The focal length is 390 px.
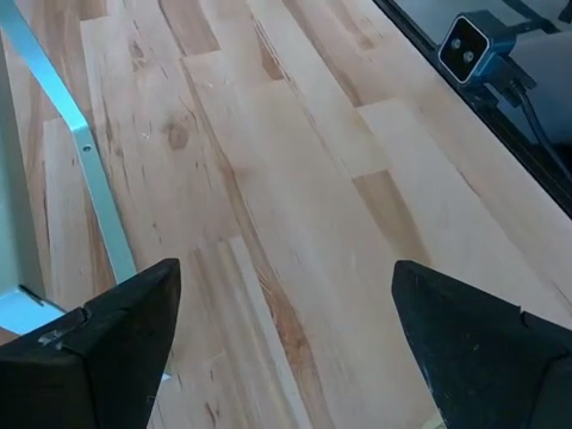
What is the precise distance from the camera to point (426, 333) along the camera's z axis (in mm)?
92

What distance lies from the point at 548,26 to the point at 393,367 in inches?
90.59

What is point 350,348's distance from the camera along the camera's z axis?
23.7cm

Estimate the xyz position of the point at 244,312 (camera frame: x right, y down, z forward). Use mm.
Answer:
(-27, 63, 245)

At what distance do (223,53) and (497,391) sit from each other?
15.12 inches

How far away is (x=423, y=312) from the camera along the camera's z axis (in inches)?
3.67

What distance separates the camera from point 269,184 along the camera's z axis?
301 mm

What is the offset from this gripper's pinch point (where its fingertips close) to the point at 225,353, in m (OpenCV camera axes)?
(-0.038, 0.064, 0.121)

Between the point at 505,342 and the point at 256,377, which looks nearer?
the point at 505,342

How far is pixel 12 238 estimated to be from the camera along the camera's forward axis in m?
0.10

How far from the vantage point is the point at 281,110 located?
13.56 inches

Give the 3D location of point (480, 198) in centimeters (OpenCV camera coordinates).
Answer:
(14.6, -1.2, 30.2)

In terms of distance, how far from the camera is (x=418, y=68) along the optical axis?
381mm

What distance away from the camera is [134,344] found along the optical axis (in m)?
0.07

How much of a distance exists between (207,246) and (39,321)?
16.4 cm

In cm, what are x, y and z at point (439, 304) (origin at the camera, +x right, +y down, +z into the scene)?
(3.3, 2.0, 8.6)

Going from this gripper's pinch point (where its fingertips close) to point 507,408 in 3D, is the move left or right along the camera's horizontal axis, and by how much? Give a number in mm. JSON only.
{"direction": "right", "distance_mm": 37}

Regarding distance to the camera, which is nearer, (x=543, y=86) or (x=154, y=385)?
(x=154, y=385)

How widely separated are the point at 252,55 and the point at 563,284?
1.050ft

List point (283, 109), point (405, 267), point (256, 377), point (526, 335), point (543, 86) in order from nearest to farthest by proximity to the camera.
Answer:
point (526, 335)
point (405, 267)
point (256, 377)
point (283, 109)
point (543, 86)

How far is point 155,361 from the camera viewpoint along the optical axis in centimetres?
8.4

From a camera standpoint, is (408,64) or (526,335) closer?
(526,335)

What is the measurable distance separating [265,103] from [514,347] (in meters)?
0.31

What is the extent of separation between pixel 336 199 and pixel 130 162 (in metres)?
0.17

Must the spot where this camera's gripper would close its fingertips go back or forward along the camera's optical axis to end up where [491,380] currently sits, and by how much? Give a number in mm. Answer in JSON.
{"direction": "back", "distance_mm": 38}

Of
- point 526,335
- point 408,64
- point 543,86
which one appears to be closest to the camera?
point 526,335

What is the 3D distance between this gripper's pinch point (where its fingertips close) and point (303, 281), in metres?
0.15
